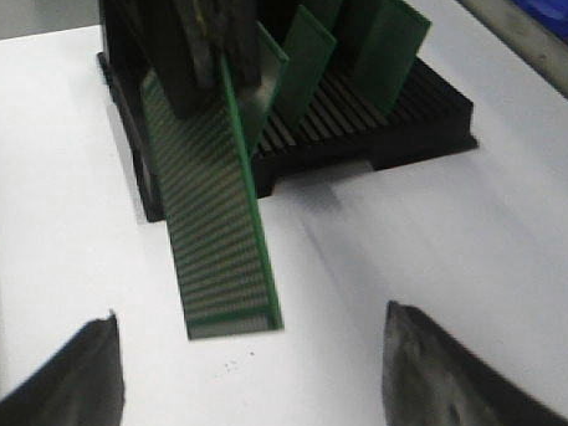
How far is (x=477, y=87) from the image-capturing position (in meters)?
0.561

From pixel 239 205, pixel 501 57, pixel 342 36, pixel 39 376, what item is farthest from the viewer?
pixel 501 57

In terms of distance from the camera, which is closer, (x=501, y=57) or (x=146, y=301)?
(x=146, y=301)

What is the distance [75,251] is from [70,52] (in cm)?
23.3

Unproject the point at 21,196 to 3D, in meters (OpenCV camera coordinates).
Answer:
(-0.188, -0.011, 0.429)

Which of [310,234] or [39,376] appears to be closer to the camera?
[39,376]

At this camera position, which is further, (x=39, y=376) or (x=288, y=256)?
(x=288, y=256)

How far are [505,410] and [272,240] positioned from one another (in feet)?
1.139

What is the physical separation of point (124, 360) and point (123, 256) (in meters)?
0.076

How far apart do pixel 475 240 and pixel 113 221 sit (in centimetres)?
25.4

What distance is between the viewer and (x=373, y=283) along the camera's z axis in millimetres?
410

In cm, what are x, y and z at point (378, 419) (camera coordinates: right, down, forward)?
(5.2, 11.4, 35.0)

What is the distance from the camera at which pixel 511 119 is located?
53.4 centimetres

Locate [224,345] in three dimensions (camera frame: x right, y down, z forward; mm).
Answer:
(-36, 79, 368)

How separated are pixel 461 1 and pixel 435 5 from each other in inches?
1.12

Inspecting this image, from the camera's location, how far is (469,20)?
638 mm

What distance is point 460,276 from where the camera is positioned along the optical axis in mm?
421

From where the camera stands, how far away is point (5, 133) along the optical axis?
47.2 cm

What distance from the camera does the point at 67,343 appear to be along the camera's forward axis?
100 mm

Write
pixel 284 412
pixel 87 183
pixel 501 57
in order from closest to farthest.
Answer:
pixel 284 412, pixel 87 183, pixel 501 57

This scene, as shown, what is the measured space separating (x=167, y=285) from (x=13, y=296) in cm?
9.6

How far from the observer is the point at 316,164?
0.456 metres

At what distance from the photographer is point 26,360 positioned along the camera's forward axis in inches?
13.75
